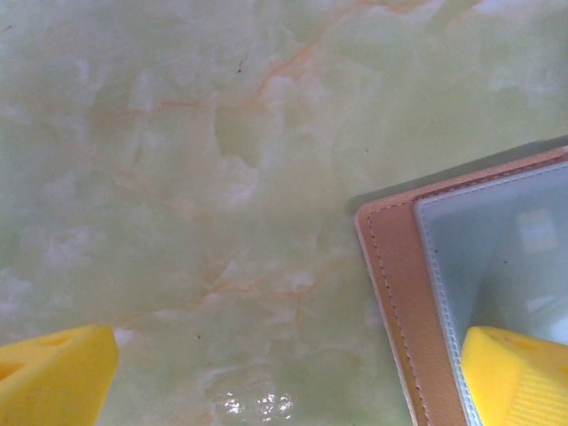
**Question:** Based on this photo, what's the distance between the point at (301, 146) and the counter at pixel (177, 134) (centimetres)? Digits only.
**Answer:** 3.7

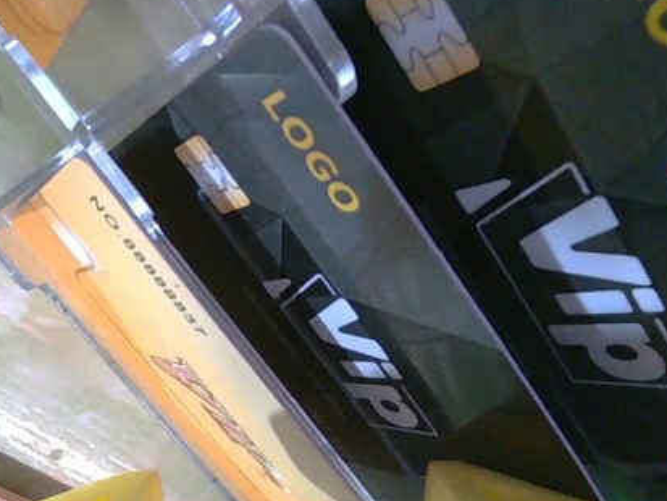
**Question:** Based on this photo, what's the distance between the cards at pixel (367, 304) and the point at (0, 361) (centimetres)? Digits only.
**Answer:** 8.8

